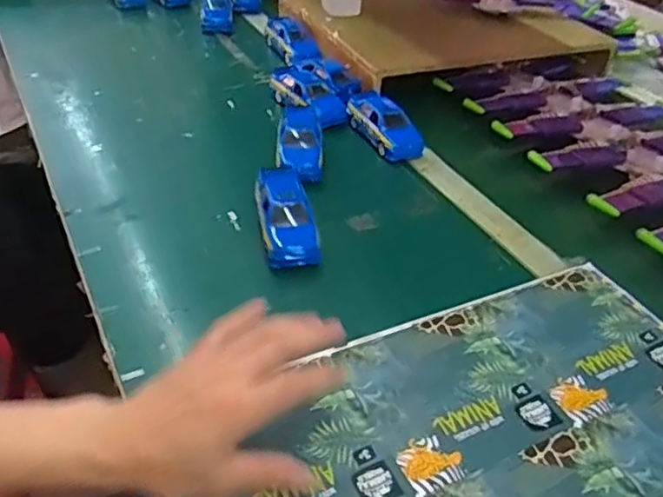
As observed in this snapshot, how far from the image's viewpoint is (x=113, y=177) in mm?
737

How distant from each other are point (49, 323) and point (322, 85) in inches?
21.30

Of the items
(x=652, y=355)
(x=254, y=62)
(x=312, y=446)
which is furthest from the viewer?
(x=254, y=62)

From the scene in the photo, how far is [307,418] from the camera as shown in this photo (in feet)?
1.608

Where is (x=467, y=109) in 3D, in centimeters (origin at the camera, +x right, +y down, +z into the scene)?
(19.0, -19.4, 89.2)

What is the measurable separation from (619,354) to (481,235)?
18.5 centimetres

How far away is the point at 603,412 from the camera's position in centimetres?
51.1

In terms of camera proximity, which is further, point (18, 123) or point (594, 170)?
point (18, 123)

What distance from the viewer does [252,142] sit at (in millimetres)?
807

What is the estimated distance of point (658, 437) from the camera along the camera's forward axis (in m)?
0.495

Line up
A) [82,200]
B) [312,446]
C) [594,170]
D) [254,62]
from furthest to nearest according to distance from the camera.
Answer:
[254,62]
[594,170]
[82,200]
[312,446]

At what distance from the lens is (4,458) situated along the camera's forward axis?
0.379 metres

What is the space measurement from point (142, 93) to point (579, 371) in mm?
676

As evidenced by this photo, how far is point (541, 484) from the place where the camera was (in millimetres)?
457

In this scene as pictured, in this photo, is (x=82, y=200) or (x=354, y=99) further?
(x=354, y=99)

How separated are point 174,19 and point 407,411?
914 mm

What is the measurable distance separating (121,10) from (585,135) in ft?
2.852

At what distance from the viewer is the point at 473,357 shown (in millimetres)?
548

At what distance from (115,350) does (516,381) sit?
1.089ft

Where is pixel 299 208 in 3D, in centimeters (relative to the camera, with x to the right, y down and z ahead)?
(-3.2, -4.1, 64.6)

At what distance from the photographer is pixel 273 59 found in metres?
1.025

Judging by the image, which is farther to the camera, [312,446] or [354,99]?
[354,99]

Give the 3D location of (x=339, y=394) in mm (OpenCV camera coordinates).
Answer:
(6, 115, 507)
